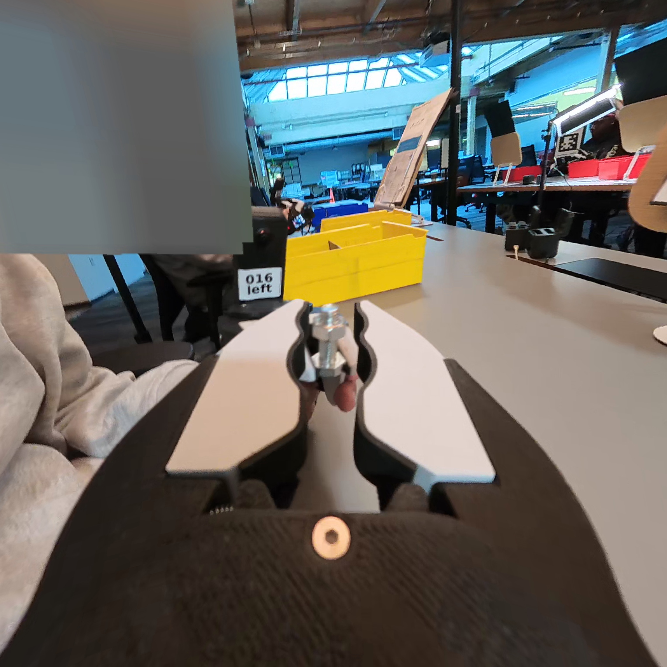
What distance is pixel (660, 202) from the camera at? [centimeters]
31 cm
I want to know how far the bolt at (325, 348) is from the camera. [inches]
6 in
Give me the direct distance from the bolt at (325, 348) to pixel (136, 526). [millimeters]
113 mm
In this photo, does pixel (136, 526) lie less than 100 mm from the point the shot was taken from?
Yes
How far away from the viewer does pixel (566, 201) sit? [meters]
1.96 m
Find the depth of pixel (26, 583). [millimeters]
179 mm
